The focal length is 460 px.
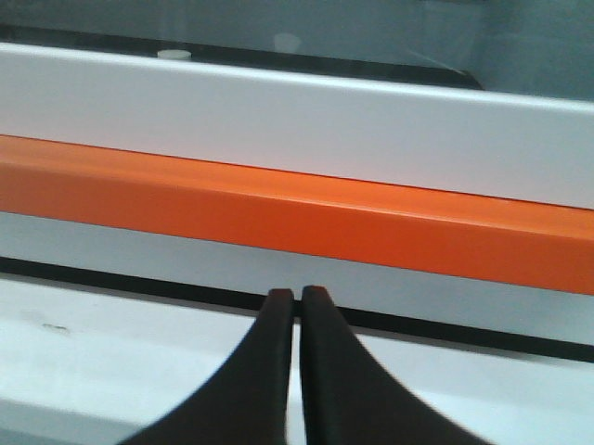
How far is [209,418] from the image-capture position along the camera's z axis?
2.51 inches

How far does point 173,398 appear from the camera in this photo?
0.643 feet

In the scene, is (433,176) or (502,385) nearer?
(433,176)

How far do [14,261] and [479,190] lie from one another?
23.3 centimetres

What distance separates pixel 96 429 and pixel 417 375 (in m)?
0.140

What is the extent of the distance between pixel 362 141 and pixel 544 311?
115mm

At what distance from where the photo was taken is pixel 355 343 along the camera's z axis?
8.9cm

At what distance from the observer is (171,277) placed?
23.0 cm

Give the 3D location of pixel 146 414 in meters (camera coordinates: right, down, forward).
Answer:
(-0.064, 0.087, 0.191)

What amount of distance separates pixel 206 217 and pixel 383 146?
0.246 feet

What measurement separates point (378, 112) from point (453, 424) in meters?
0.130

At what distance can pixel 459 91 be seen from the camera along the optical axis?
170 mm

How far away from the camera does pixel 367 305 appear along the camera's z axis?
0.723 ft

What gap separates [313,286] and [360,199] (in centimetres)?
6.6

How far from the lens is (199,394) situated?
71 millimetres

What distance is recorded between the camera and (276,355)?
0.084 metres

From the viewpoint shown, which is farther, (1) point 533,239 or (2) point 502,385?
(2) point 502,385

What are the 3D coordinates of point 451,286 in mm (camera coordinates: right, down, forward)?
(67, 36, 207)

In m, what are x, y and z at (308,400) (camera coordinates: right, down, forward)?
(0.002, 0.040, 0.095)

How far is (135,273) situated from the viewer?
0.234m

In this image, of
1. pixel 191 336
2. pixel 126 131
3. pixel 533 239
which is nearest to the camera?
pixel 533 239

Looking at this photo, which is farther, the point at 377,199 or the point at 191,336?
the point at 191,336

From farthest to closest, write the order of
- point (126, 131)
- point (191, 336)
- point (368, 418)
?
point (191, 336) → point (126, 131) → point (368, 418)
